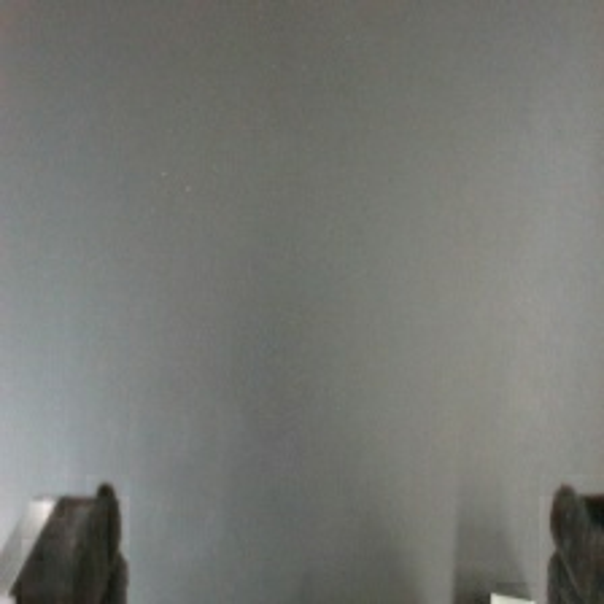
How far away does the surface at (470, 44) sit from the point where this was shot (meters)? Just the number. 0.200
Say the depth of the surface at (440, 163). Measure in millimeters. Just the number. 200
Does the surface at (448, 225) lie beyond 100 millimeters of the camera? Yes
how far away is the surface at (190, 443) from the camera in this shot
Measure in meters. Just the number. 0.199
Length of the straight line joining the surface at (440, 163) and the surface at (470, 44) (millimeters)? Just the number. 34
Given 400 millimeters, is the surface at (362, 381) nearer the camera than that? Yes
